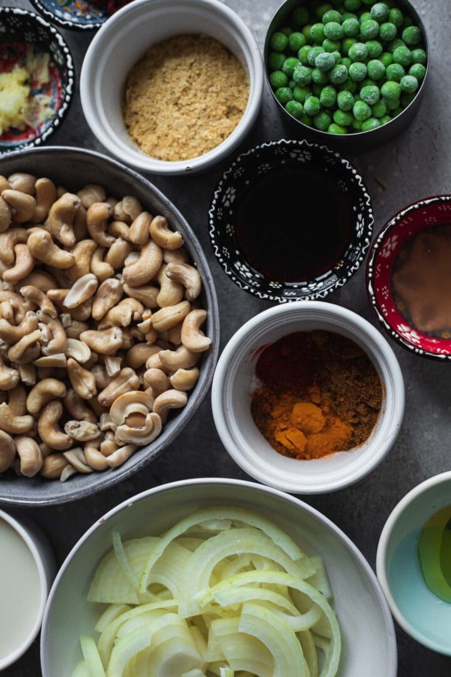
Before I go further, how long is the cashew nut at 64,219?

2.4 centimeters

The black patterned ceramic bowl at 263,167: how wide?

7.9 centimeters

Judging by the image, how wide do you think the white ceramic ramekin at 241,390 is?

8.8 centimeters

